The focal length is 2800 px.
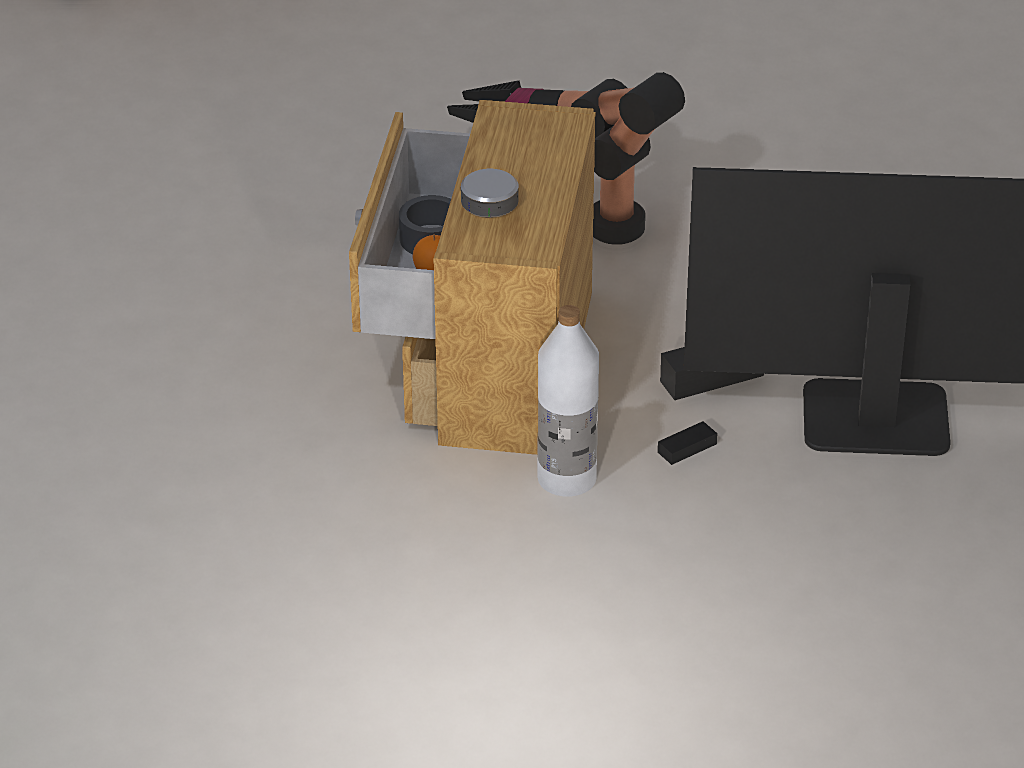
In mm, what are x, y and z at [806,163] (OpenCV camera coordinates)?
(509, -381, 4841)

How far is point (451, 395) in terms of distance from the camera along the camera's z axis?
4.184 metres

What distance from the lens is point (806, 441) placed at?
13.919 feet

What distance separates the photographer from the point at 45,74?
507.0 cm

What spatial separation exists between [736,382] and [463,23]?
1.160m

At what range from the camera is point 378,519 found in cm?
411.7

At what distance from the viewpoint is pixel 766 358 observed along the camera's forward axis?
166.62 inches

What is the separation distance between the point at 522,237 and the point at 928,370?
2.168 ft

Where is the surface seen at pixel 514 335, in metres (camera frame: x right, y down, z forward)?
(0.004, -0.071, 4.096)

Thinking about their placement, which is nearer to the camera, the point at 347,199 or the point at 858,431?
the point at 858,431

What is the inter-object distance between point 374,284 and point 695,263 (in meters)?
0.474

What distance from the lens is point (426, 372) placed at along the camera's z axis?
419.8 cm

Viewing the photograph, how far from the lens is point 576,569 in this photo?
4031mm

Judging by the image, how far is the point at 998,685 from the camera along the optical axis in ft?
12.614

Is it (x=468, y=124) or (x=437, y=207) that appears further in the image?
(x=468, y=124)

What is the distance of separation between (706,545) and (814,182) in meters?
0.547
